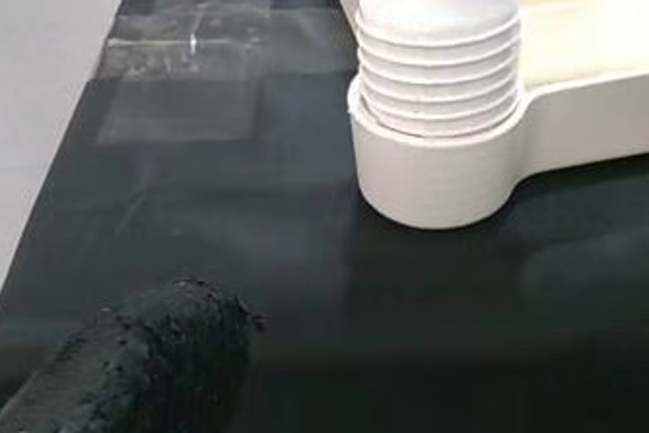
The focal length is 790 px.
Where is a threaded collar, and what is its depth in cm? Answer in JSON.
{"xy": [438, 82], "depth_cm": 21.3}
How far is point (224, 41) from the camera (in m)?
0.346
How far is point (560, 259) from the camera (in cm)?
24.6
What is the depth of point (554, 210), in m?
0.263
